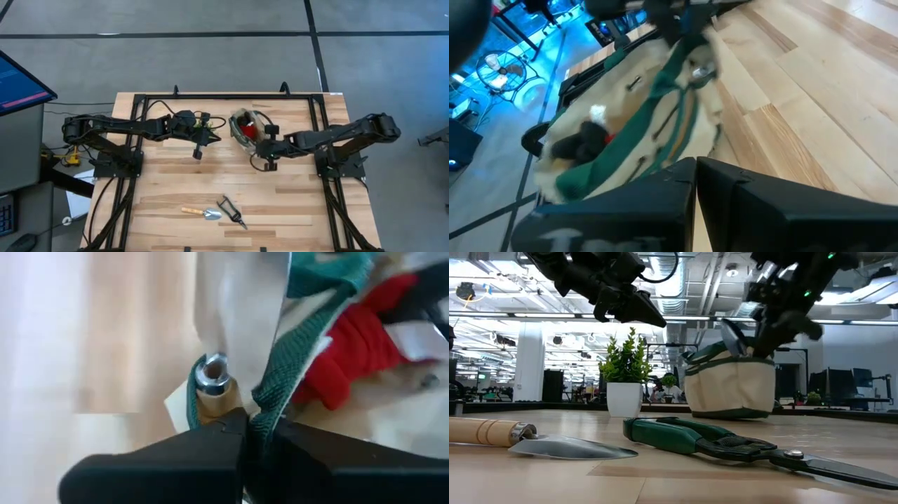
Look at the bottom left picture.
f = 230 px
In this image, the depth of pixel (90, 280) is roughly 187 mm.
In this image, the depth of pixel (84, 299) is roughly 183 mm.
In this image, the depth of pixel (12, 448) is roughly 153 mm.
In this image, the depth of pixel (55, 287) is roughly 177 mm.
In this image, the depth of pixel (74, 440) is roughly 168 mm.
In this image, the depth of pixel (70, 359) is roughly 174 mm.
